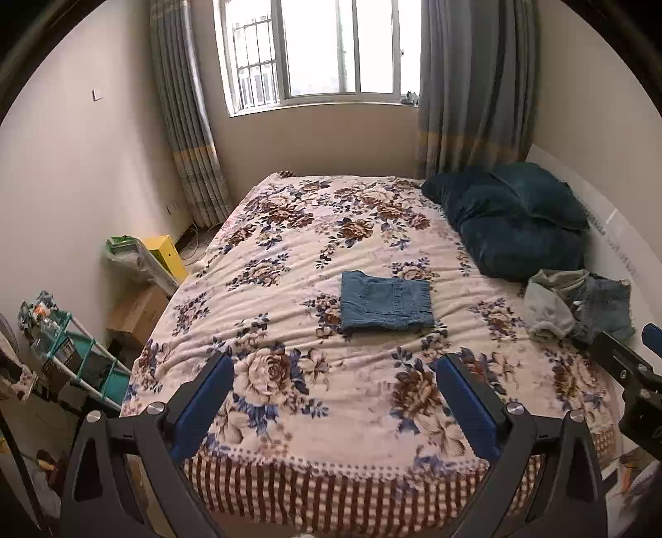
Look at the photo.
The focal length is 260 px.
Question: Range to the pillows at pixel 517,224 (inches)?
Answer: 32.4 inches.

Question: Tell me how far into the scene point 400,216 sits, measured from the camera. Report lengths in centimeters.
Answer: 118.8 centimeters.

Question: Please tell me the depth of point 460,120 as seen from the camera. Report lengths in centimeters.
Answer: 125.4 centimeters.

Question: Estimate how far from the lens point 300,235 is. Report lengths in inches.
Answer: 44.0 inches.

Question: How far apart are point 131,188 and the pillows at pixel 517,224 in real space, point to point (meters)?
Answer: 2.250 meters.

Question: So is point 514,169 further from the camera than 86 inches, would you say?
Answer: No.

